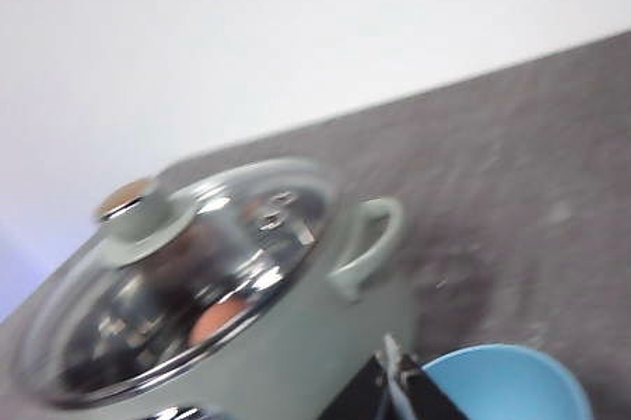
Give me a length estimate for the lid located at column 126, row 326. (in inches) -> 9.0 inches.
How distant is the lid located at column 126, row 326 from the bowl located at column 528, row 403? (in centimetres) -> 30.5 centimetres.
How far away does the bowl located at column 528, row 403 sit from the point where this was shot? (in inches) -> 13.4 inches.
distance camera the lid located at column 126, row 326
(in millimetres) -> 475 millimetres.
